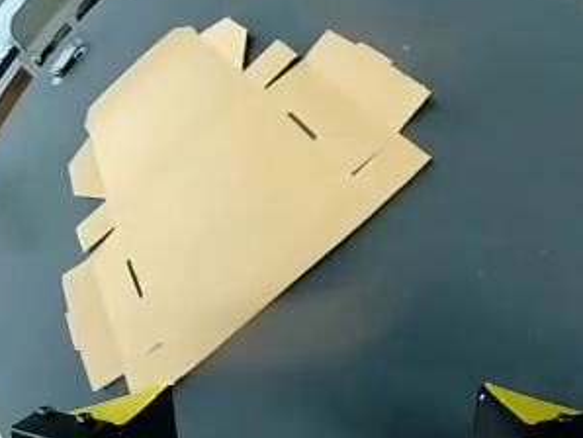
Input: What's the straight distance from the spot at pixel (206, 206) over to the flat box @ (229, 182) (inches)? Answer in a sentence.
Output: The distance separating the spot at pixel (206, 206) and the flat box @ (229, 182) is roughly 1.1 inches.
Input: Give an estimate of the distance between the spot at pixel (415, 425) and the spot at pixel (147, 347). (in inches) Answer in a sentence.
Output: The vector from the spot at pixel (415, 425) to the spot at pixel (147, 347) has a length of 8.4 inches.
Input: Compute the depth of the flat box @ (229, 182) in camera coordinates. (in inches) Answer in a sentence.
Output: The camera sees the flat box @ (229, 182) at a depth of 13.4 inches.
Input: Tell me how far into the scene the spot at pixel (173, 247) sits, measured from the camera. (in inches) Answer in a sentence.
Output: The camera is separated from the spot at pixel (173, 247) by 13.3 inches.
Input: From the camera's point of view, is the spot at pixel (443, 350) more than 6 inches away? True or false?
Output: true
Input: Which one is more in the foreground, the spot at pixel (67, 397) or the spot at pixel (415, 425)? Answer in a sentence.
Output: Between the spot at pixel (67, 397) and the spot at pixel (415, 425), the one more in the foreground is the spot at pixel (415, 425).
Input: Can you tell how far the spot at pixel (206, 206) is from the camera (inches)? Answer in a sentence.
Output: The spot at pixel (206, 206) appears at a camera distance of 13.4 inches.
Input: How far off is the spot at pixel (435, 394) from whoever took this picture (inches)? Answer in a sentence.
Output: The scene depth at the spot at pixel (435, 394) is 8.3 inches.
